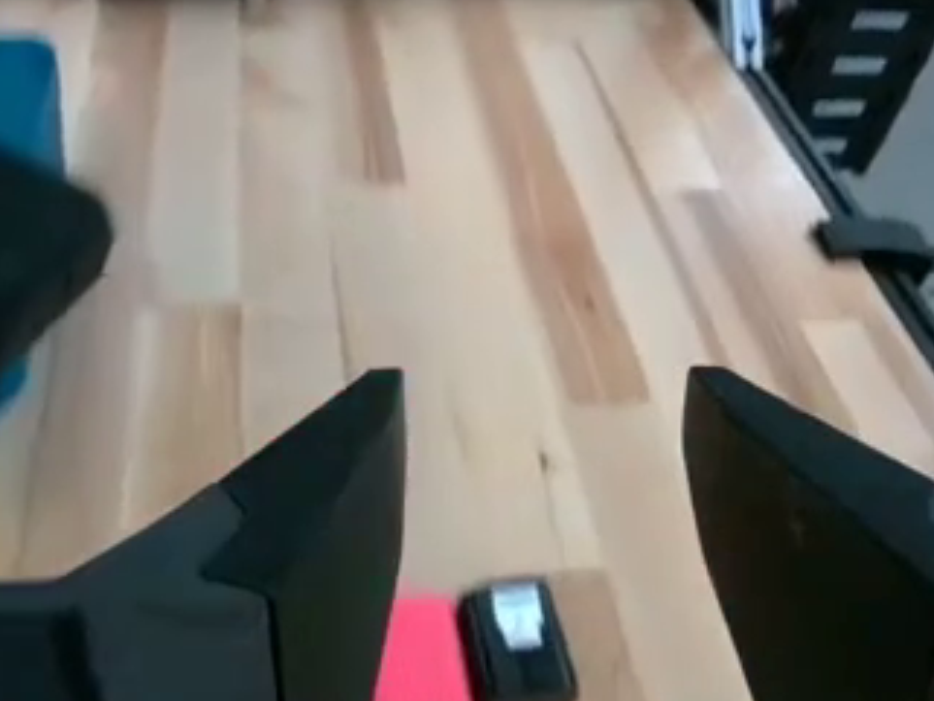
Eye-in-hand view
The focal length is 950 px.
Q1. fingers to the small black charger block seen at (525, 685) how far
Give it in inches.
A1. 8.4 inches

